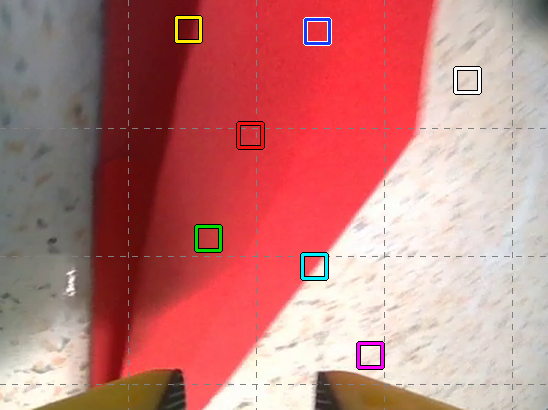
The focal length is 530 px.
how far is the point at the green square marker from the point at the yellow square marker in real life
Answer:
The distance is about 4.6cm.
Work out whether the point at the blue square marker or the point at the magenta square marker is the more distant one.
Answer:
The point at the magenta square marker, by depth.
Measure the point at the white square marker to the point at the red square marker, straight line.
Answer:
Looks like 8.7cm.
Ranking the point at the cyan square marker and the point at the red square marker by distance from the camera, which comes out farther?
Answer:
The point at the cyan square marker, it's more distant.
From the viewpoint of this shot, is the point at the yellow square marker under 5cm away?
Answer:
nope
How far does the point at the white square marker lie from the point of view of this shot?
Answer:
17.1cm or so.
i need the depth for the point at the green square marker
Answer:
About 12.0cm from the camera.
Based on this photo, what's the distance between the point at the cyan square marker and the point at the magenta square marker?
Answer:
Approximately 5.6cm.
